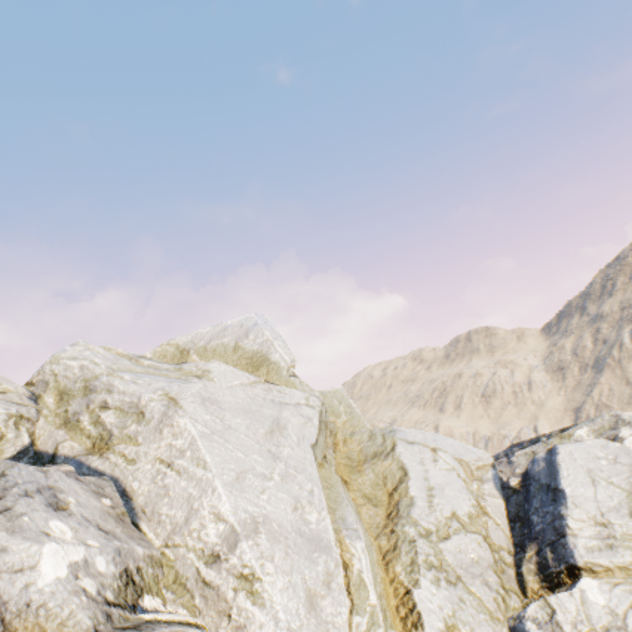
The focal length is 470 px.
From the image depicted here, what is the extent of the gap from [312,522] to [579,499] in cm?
583

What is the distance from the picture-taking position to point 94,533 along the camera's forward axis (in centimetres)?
735

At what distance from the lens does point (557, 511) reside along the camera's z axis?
35.7 ft

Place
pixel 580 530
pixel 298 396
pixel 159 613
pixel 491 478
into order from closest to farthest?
pixel 159 613
pixel 580 530
pixel 298 396
pixel 491 478

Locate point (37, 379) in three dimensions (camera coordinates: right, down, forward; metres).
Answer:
(-7.00, 1.60, 11.18)

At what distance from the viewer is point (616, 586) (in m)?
9.33

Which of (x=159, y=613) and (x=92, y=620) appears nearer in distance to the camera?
(x=92, y=620)

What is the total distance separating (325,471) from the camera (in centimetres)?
1138

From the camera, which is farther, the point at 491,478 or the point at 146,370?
the point at 491,478

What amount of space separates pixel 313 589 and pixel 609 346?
84306 mm

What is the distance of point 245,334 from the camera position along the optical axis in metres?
14.2

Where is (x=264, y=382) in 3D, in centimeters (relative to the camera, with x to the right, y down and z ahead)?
(-141, 171, 1224)

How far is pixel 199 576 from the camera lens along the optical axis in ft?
24.4

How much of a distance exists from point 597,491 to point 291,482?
21.2 feet

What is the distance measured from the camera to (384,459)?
41.7ft

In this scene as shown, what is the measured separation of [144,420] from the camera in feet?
31.5

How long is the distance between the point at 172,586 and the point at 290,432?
420 cm

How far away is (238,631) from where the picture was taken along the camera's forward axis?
6864 millimetres

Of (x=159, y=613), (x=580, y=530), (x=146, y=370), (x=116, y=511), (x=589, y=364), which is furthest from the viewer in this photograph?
(x=589, y=364)

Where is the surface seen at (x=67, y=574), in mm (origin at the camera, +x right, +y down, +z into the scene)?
(-3493, 3610, 6393)

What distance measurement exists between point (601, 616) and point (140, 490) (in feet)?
27.0

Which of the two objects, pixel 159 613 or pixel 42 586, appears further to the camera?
pixel 159 613

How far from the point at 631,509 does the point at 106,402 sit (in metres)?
11.0
